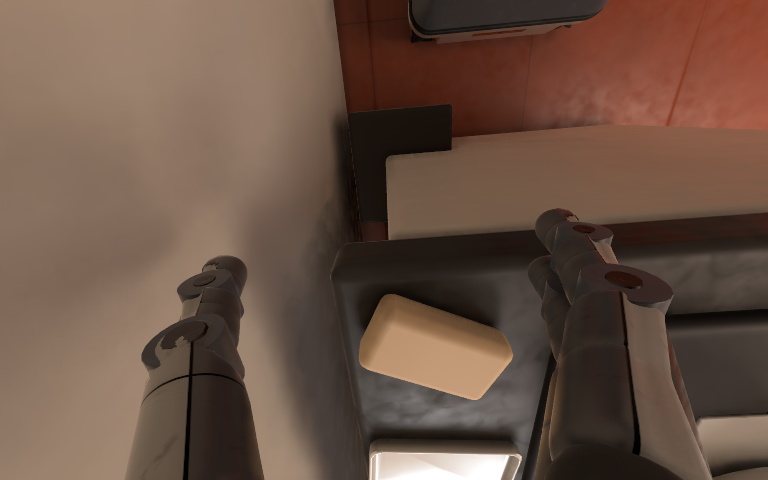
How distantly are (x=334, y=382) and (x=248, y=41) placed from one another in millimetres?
504

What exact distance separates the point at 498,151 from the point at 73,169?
1.994 feet

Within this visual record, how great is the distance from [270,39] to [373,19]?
678mm

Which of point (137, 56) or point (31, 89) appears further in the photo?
point (137, 56)

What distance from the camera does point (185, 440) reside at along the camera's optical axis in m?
0.049

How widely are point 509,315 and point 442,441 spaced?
0.138 metres

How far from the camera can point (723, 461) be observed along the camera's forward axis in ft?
0.747

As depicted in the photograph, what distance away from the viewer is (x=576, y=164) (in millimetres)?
396

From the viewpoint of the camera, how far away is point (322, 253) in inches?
18.73

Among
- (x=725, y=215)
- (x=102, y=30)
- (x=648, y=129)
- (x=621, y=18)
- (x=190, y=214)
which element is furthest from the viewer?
(x=621, y=18)

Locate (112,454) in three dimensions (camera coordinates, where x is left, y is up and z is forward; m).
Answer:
(0.114, -0.090, 0.115)

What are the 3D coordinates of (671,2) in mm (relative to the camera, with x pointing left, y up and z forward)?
(-851, 703, 810)

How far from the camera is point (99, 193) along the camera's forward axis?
0.384 feet

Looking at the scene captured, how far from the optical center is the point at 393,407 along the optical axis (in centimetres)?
22.2

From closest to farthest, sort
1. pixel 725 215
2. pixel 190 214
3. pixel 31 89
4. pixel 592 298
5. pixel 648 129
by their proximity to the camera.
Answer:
pixel 592 298 < pixel 31 89 < pixel 190 214 < pixel 725 215 < pixel 648 129

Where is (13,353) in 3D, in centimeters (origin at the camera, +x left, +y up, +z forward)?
(11.9, -3.6, 8.8)

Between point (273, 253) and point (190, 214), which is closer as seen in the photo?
point (190, 214)

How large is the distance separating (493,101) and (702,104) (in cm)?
70.5

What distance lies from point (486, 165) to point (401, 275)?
1.127 feet

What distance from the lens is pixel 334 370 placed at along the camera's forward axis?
0.499m

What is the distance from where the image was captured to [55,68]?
0.343ft

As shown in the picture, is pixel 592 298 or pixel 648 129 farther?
pixel 648 129

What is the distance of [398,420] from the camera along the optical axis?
0.229 metres
